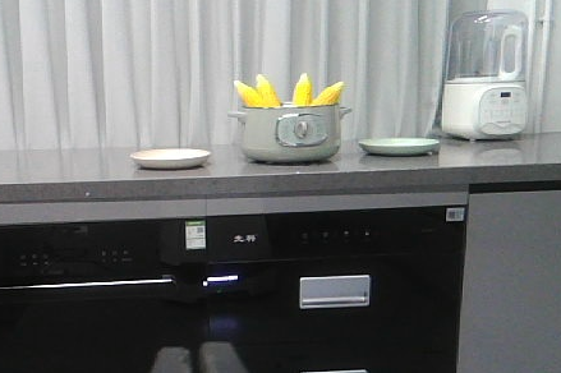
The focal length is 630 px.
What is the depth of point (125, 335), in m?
1.440
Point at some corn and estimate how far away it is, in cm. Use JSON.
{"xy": [304, 92], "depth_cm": 161.7}
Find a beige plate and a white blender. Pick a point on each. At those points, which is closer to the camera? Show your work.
Beige plate: at (169, 157), depth: about 158.4 cm
White blender: at (483, 76), depth: about 187.1 cm
Compare the depths: 158.4 < 187.1
Answer: beige plate
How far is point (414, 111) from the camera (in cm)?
200.8
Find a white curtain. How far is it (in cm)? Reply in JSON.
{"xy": [55, 37], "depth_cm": 192.2}
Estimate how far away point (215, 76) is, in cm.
195.7
